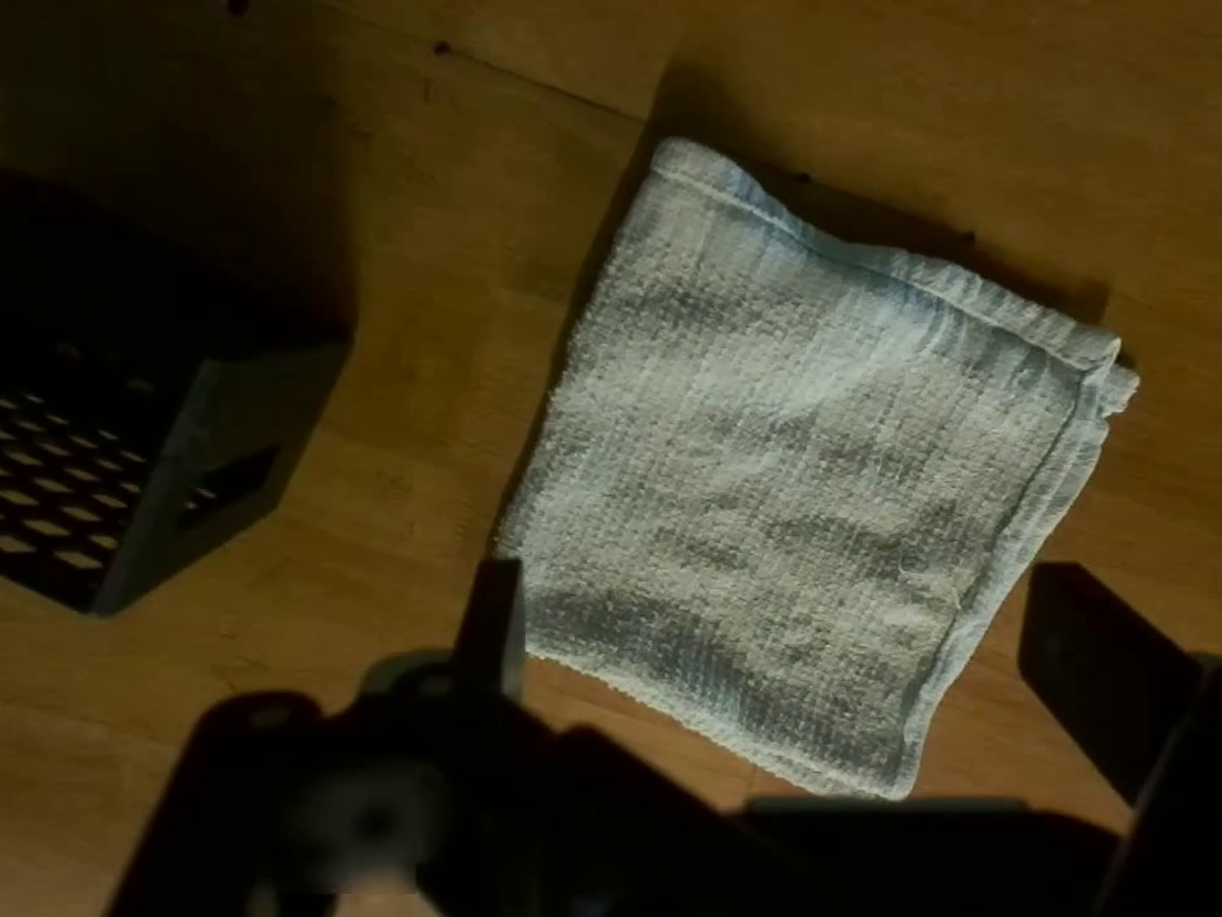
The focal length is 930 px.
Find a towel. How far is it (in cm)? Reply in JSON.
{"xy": [800, 433], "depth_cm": 35.9}
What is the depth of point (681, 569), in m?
0.373
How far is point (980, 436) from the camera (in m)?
0.356
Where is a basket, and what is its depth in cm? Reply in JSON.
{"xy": [260, 406], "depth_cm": 29.6}
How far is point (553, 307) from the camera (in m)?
0.367
